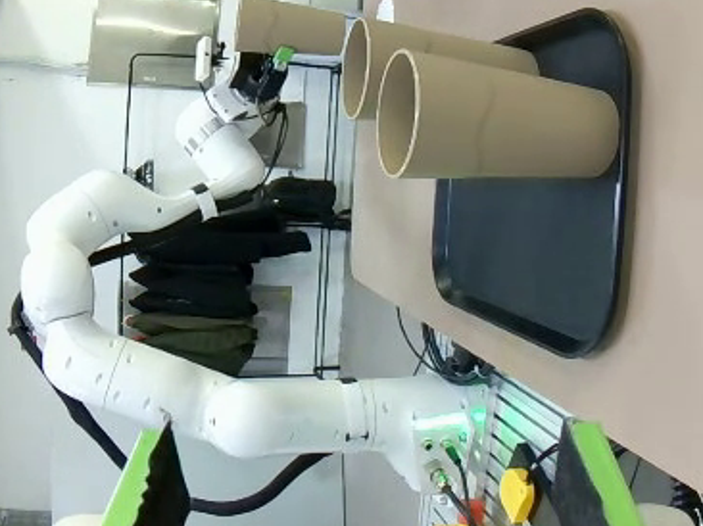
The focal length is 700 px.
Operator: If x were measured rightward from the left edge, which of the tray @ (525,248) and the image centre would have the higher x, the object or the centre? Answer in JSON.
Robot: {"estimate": "the object"}
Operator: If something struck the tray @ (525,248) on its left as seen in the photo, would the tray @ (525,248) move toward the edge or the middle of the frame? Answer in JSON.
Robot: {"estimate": "the edge"}
